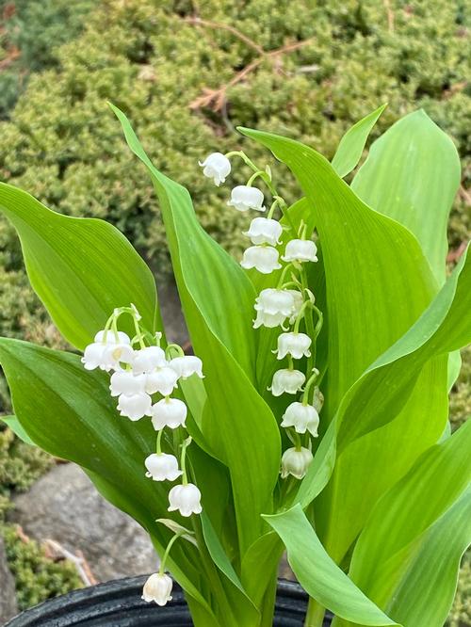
**Question:** The broad green leaf @ x=221, y=352 or the pot rim, which one's closer? Reply in plain English.
**Answer:** The nearer to the camera, of the pot rim and the broad green leaf @ x=221, y=352, is the broad green leaf.

**Question:** Is the flower cluster @ x=282, y=304 nearer to the camera than the gray rock @ x=85, y=524, or the other way round? Reply in plain English.
**Answer:** Between the gray rock @ x=85, y=524 and the flower cluster @ x=282, y=304, the lens is nearest to the flower cluster.

**Question:** Work out how long the flower cluster @ x=282, y=304 is. Reply in plain English.
**Answer:** In the real world, the longest dimension of the flower cluster @ x=282, y=304 is about 4.7 in.

